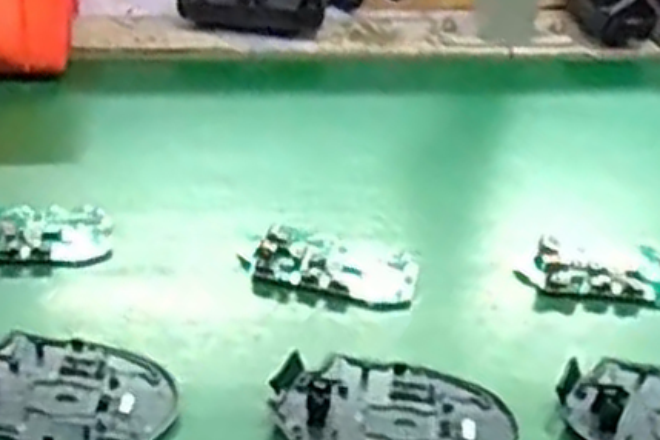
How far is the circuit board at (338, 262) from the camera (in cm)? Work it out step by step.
Edge pixels: (238, 254), (415, 296)
Physical size ≈ 10.2 cm
Apparent size = √((415 - 238)² + (296 - 254)²) = 182 px
Focal length ≈ 1060 px
Depth = focal length · physical size / apparent size = 1060 · 10.2 / 182 = 59.4 cm
